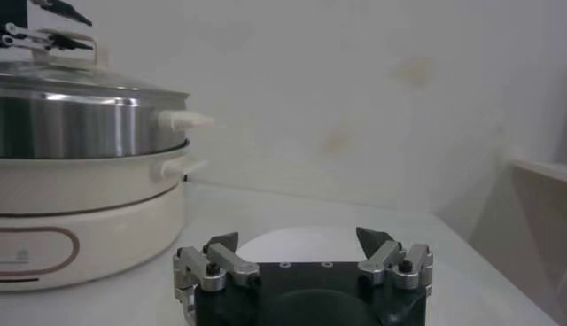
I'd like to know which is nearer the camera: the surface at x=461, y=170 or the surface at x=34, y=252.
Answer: I'd say the surface at x=34, y=252.
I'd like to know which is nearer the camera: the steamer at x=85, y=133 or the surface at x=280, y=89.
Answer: I'd say the steamer at x=85, y=133.
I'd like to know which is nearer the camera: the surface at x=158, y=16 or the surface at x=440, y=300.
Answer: I'd say the surface at x=440, y=300.
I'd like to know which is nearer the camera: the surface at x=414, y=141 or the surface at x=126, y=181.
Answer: I'd say the surface at x=126, y=181.
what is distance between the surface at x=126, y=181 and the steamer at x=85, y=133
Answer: Approximately 6.5 centimetres.
